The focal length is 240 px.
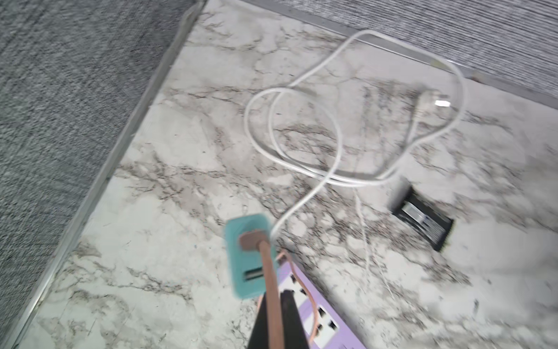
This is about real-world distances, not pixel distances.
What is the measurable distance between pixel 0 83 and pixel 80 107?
8.9cm

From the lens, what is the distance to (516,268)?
348mm

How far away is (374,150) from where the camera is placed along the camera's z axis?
0.377 m

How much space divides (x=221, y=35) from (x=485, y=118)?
0.470 m

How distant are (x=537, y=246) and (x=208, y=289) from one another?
0.474 metres

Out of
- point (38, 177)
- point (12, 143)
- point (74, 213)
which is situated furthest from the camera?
point (74, 213)

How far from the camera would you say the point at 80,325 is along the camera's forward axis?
0.303 metres

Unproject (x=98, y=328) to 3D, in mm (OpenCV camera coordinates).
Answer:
(-233, 186, 303)

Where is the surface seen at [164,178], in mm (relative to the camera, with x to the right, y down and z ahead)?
(-173, 6, 350)

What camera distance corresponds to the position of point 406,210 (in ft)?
1.118

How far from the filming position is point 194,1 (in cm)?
43.6

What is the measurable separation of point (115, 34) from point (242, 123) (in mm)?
229

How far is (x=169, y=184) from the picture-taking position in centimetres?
34.8

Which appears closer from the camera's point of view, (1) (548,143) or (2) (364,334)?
(2) (364,334)

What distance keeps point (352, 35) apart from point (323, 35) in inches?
1.99

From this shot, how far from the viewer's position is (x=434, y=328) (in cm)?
32.5

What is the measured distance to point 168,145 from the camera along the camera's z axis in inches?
14.25

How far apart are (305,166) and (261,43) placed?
22.6 centimetres

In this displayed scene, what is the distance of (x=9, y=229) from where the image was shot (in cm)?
29.8

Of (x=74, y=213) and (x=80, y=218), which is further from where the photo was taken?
(x=74, y=213)

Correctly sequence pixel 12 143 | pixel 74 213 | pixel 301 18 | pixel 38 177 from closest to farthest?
pixel 12 143 → pixel 38 177 → pixel 74 213 → pixel 301 18

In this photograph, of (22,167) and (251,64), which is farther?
(251,64)

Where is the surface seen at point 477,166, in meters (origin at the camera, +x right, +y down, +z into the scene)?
(0.311, -0.013, 0.381)
